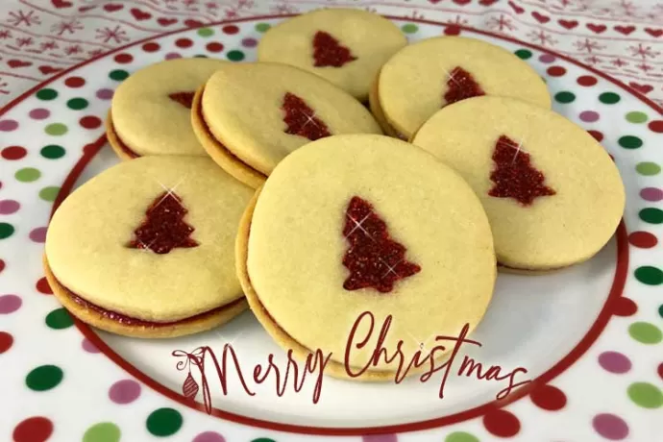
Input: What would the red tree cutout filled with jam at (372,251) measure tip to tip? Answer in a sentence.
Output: I'd put the red tree cutout filled with jam at (372,251) at 2.4 cm.
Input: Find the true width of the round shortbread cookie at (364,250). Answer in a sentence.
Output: I'd estimate 6.2 cm.
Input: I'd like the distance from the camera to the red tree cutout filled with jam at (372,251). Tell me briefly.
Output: Depth: 27.4 cm.
